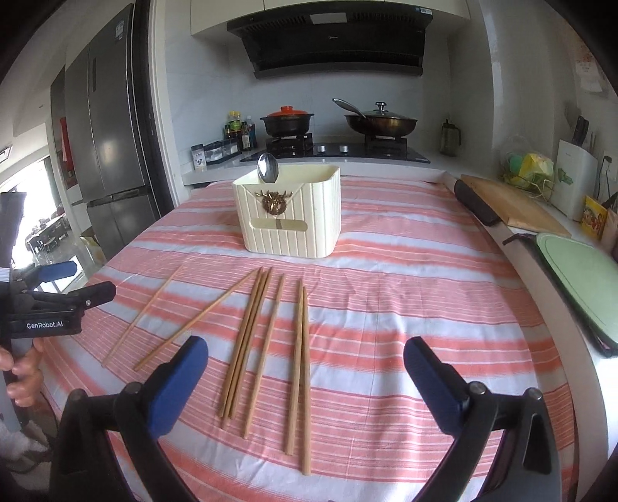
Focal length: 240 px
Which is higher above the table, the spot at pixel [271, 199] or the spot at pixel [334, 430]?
The spot at pixel [271, 199]
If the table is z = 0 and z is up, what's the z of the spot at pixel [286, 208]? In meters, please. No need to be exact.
Roughly 0.08 meters
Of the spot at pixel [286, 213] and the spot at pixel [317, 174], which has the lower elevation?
The spot at pixel [286, 213]
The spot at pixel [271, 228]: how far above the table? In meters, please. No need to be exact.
Roughly 0.05 meters
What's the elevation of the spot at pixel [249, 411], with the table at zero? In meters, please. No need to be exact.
Roughly 0.00 meters
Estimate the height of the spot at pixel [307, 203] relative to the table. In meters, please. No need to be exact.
Roughly 0.09 meters
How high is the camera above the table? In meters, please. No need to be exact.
Roughly 0.21 meters
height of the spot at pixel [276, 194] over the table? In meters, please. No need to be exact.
Roughly 0.10 meters
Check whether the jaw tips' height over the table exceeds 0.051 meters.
Yes
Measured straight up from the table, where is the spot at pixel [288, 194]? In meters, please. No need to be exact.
Roughly 0.10 meters
